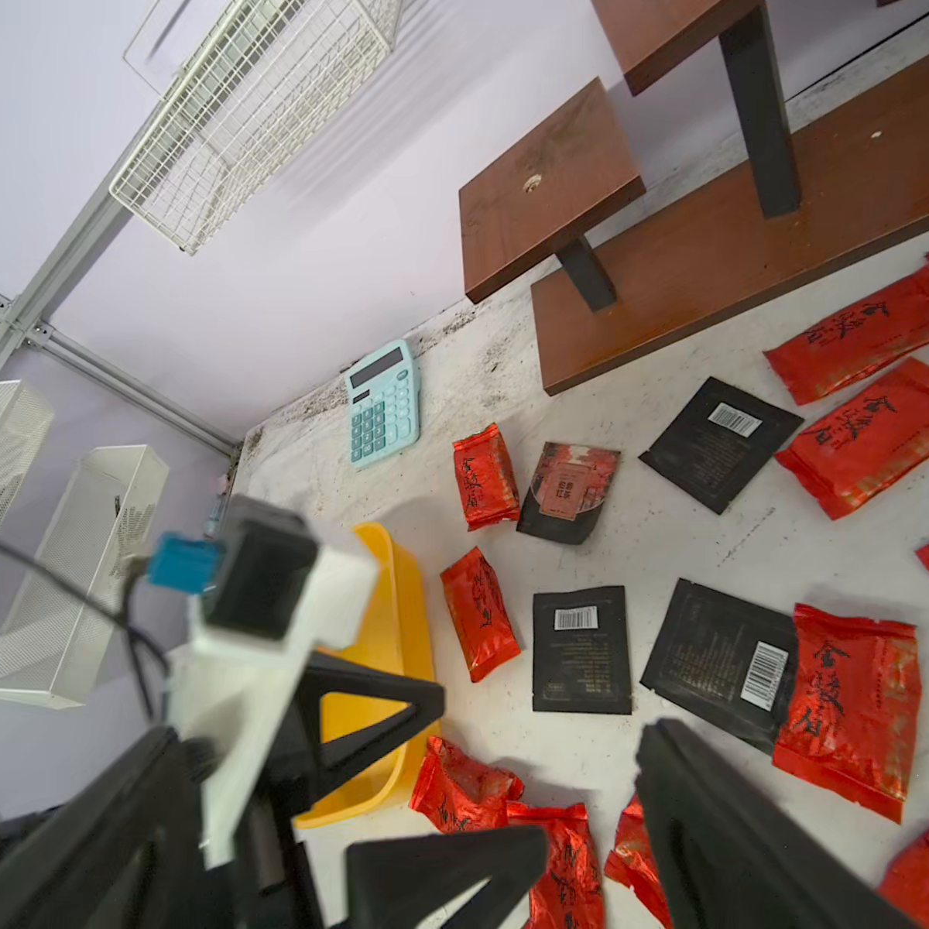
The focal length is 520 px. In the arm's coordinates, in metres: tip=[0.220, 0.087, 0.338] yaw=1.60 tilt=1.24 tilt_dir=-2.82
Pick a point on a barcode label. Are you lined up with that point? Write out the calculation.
Barcode label: pixel (766, 672)
Where the gripper would land if it went straight down: (790, 852)
Gap right in the picture: about 0.023 m, after correcting for the viewing angle (in raw pixels, the point is left of the landing spot)
Gap up in the picture: about 0.085 m
Picture right, in the arm's axes = (cos(yaw), sin(yaw)) = (cos(1.60), sin(1.60)) = (-0.029, 1.000)
Picture up, in the arm's axes = (-sin(yaw), cos(yaw)) = (-1.000, -0.029)
Move = gap right * picture right + gap up * picture up = 0.023 * (-0.029, 1.000) + 0.085 * (-1.000, -0.029) = (-0.086, 0.021) m
Target = tip + move = (0.220, 0.087) + (-0.086, 0.021) = (0.134, 0.108) m
Distance to move = sqrt((-0.086)^2 + 0.021^2) = 0.089 m
Lined up (within 0.02 m)? 0.089 >= 0.02, so no
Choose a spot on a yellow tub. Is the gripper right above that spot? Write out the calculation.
Yellow tub: pixel (399, 582)
Where the gripper would land if it went straight down: (790, 852)
Gap right in the picture: about -0.235 m
Gap up in the picture: about 0.199 m
Picture right, in the arm's axes = (cos(yaw), sin(yaw)) = (cos(1.60), sin(1.60)) = (-0.029, 1.000)
Picture up, in the arm's axes = (-sin(yaw), cos(yaw)) = (-1.000, -0.029)
Move = gap right * picture right + gap up * picture up = -0.235 * (-0.029, 1.000) + 0.199 * (-1.000, -0.029) = (-0.192, -0.241) m
Target = tip + move = (0.220, 0.087) + (-0.192, -0.241) = (0.028, -0.154) m
Distance to move = sqrt((-0.192)^2 + (-0.241)^2) = 0.308 m
Lined up (within 0.02 m)? 0.308 >= 0.02, so no
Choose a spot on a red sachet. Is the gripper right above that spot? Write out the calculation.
Red sachet: pixel (915, 411)
Where the gripper would land if it went straight down: (790, 852)
Gap right in the picture: about 0.156 m
Gap up in the picture: about 0.208 m
Picture right, in the arm's axes = (cos(yaw), sin(yaw)) = (cos(1.60), sin(1.60)) = (-0.029, 1.000)
Picture up, in the arm's axes = (-sin(yaw), cos(yaw)) = (-1.000, -0.029)
Move = gap right * picture right + gap up * picture up = 0.156 * (-0.029, 1.000) + 0.208 * (-1.000, -0.029) = (-0.213, 0.150) m
Target = tip + move = (0.220, 0.087) + (-0.213, 0.150) = (0.007, 0.237) m
Distance to move = sqrt((-0.213)^2 + 0.150^2) = 0.261 m
Lined up (within 0.02 m)? 0.261 >= 0.02, so no
